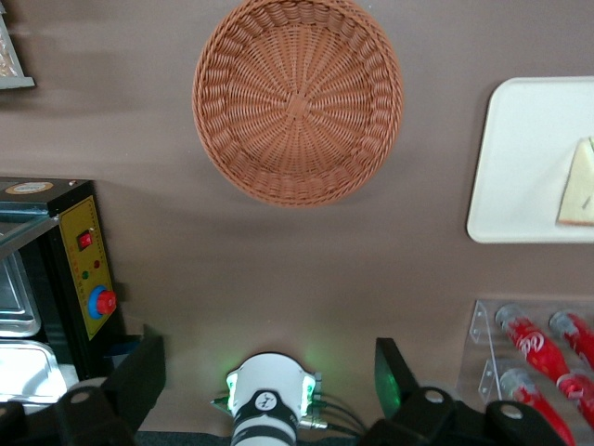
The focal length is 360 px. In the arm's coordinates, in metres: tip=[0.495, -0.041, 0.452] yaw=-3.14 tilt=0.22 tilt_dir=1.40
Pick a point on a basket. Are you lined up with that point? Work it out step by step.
Basket: pixel (298, 92)
Where the gripper would land: (300, 156)
Gap right in the picture ≈ -0.004 m
Gap up in the picture ≈ 0.096 m
Picture right, in the arm's axes = (cos(yaw), sin(yaw)) = (cos(-3.14), sin(-3.14)) = (-1.000, -0.002)
Picture up, in the arm's axes = (-sin(yaw), cos(yaw)) = (0.002, -1.000)
Move = gap right × picture right + gap up × picture up = -0.004 × (-1.000, -0.002) + 0.096 × (0.002, -1.000) = (0.004, -0.096) m
Target = tip + move = (0.495, -0.041) + (0.004, -0.096) = (0.499, -0.137) m
Distance to move = √(0.004² + (-0.096)²) = 0.096 m
Lined up (within 0.02 m)? 0.096 ≥ 0.02, so no
